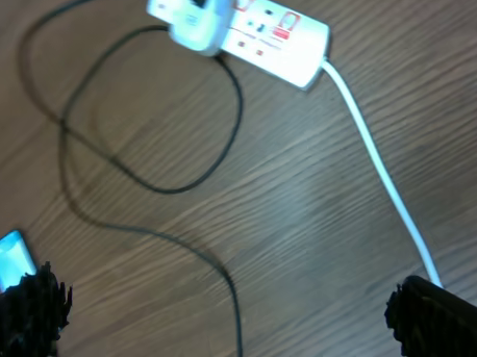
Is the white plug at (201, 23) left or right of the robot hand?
left
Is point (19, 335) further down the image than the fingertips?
yes
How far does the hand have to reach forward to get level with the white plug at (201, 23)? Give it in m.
about 0.284 m
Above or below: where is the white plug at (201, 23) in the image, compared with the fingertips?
above
